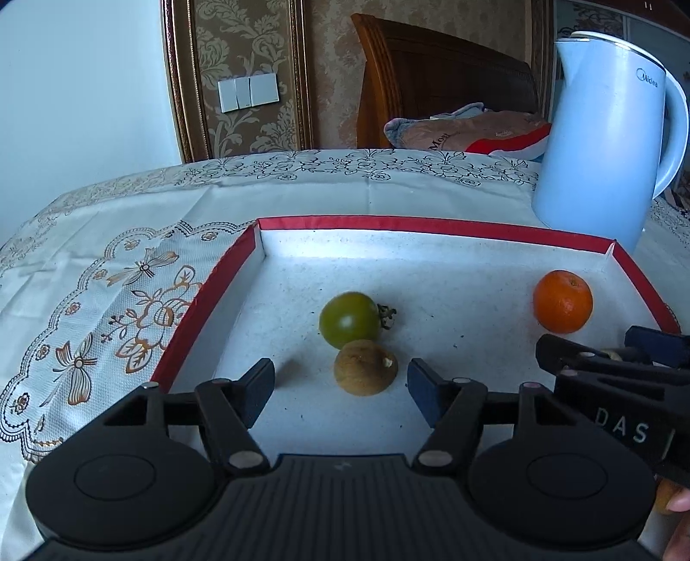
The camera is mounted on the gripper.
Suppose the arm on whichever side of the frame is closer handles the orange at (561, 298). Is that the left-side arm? no
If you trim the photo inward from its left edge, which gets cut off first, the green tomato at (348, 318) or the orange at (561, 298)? the green tomato
